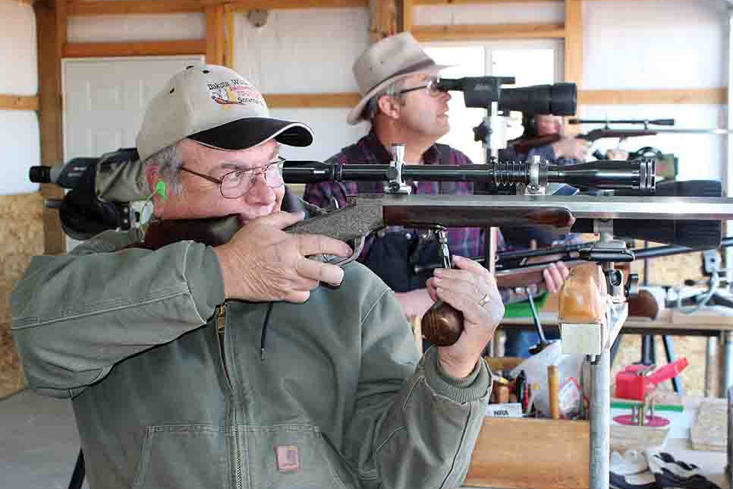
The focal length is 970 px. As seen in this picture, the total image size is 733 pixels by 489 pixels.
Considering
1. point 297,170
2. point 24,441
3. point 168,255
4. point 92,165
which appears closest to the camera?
point 168,255

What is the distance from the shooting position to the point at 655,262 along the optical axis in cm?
719

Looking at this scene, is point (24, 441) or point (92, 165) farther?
point (24, 441)

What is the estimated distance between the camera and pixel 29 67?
27.5 ft

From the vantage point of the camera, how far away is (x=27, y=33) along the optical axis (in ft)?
27.5

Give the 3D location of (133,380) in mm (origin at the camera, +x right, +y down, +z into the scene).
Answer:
(-411, 240, 1695)

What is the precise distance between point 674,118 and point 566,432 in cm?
645

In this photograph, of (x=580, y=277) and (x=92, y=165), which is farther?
(x=92, y=165)

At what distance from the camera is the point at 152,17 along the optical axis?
9.05m

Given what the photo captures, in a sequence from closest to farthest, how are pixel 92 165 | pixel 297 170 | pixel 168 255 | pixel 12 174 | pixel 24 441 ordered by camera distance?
pixel 168 255 → pixel 297 170 → pixel 92 165 → pixel 24 441 → pixel 12 174

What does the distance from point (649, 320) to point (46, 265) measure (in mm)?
3652

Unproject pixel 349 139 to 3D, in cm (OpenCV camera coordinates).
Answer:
(-15, -94, 869)

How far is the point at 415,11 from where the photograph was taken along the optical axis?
8.63m

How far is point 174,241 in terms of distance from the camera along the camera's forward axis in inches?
66.6

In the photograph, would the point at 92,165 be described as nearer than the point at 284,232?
No

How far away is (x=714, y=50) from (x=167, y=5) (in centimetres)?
483

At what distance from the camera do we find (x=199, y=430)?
5.33 ft

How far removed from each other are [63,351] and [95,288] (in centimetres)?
12

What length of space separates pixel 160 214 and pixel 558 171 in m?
0.78

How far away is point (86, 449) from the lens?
5.68 feet

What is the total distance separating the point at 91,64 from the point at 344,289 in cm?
794

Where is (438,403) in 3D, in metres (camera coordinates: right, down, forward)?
(0.11, 0.24, 1.49)

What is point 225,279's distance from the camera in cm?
152
